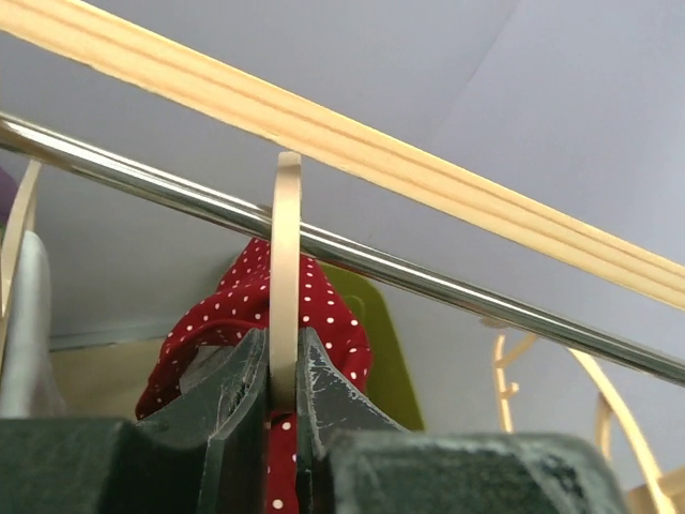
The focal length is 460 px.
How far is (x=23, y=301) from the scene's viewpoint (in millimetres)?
263

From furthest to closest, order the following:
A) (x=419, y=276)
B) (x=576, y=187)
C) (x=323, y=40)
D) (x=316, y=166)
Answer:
(x=316, y=166) → (x=576, y=187) → (x=323, y=40) → (x=419, y=276)

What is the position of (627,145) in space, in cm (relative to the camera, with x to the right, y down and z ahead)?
(34.7, -13.6, 58.4)

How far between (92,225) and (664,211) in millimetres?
694

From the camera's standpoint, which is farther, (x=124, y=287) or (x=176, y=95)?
(x=124, y=287)

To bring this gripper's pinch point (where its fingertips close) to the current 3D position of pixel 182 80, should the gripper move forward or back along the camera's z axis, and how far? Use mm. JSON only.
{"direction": "back", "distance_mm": 47}

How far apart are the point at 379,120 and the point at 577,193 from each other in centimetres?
28.9

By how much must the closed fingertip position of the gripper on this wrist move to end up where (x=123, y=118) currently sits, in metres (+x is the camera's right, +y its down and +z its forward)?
(-0.226, -0.181, 0.348)

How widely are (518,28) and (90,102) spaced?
57.7 centimetres

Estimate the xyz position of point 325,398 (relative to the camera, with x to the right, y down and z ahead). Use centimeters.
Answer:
(-0.3, 2.7, 8.7)

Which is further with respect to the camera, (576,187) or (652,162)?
(576,187)

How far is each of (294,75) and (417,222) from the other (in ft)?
1.187

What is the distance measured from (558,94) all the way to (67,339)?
2.572 feet

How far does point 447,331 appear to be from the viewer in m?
0.787

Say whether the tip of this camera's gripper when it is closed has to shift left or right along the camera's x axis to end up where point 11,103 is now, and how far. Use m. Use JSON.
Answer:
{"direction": "left", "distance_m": 0.305}

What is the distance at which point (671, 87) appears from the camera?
0.551 metres

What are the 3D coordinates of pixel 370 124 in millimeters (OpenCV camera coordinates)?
(41, -196, 689)

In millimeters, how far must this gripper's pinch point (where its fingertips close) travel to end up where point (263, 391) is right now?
50

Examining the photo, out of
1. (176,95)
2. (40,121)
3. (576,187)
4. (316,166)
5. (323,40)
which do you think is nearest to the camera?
(176,95)

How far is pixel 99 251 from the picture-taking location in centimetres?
60.0

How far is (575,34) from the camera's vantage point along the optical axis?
618 mm

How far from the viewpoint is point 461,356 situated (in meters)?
0.768

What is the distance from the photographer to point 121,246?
61.5cm

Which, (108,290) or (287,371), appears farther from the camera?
(108,290)

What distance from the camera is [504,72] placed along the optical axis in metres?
0.692

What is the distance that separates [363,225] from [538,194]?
1.008 ft

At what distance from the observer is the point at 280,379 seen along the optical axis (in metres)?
0.104
